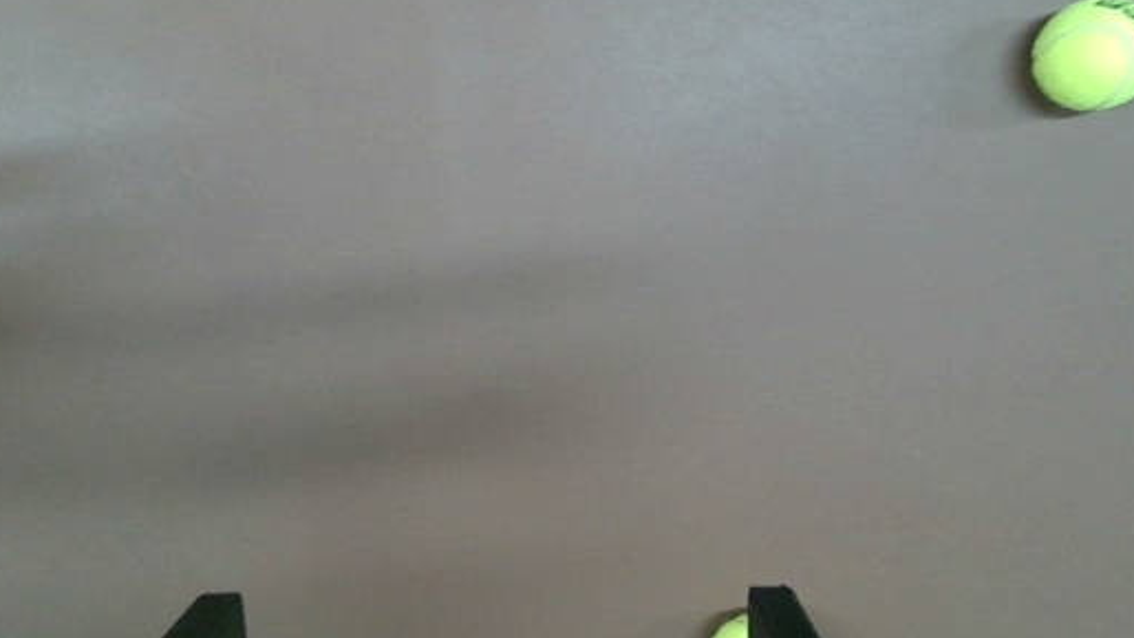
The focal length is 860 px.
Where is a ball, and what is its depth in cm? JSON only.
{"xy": [1102, 49], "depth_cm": 48.5}
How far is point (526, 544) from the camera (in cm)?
62.2
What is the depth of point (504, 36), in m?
0.559
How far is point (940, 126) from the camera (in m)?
0.548
